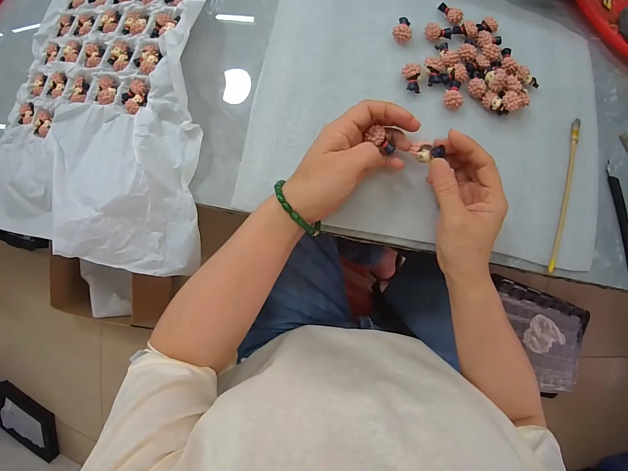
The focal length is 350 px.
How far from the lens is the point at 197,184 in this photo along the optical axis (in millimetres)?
342

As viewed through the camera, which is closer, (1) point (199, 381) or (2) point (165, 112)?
(1) point (199, 381)

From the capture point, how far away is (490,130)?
320 millimetres

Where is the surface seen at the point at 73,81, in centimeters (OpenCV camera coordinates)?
(-29.3, -18.4, 32.2)

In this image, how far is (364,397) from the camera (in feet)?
0.782

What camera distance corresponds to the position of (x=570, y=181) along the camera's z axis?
304 millimetres

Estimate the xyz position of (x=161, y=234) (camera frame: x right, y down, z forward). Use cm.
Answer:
(-15.1, 0.0, 32.5)

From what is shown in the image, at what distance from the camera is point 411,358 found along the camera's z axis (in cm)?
31.8

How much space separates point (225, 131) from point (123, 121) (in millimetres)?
112

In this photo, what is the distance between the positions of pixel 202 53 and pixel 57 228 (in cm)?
24.2

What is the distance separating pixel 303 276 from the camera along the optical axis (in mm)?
510

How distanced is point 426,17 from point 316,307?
0.406 meters

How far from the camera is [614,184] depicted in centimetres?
30.2

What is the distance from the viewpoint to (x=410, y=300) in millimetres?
520

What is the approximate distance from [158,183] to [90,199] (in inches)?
2.88

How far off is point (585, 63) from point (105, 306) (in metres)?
1.254

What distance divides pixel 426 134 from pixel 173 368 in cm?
31.7

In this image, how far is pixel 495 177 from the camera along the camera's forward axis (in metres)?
0.258

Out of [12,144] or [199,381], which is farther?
[12,144]

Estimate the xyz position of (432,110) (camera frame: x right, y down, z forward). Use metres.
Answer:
(0.119, -0.125, 0.324)
